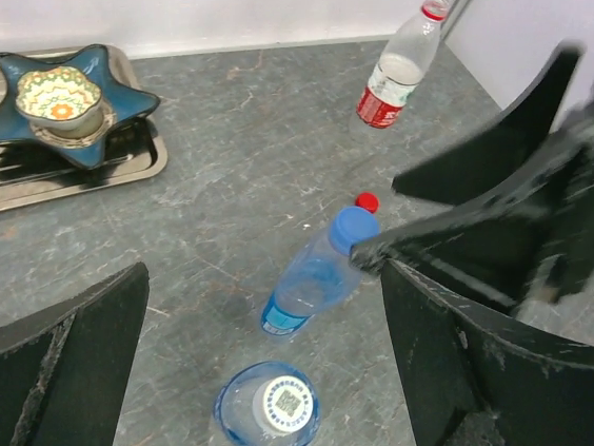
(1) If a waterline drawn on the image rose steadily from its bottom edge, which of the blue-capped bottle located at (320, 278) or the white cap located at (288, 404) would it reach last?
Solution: the blue-capped bottle
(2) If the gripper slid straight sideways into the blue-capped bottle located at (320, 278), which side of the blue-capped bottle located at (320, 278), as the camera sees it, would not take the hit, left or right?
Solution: right
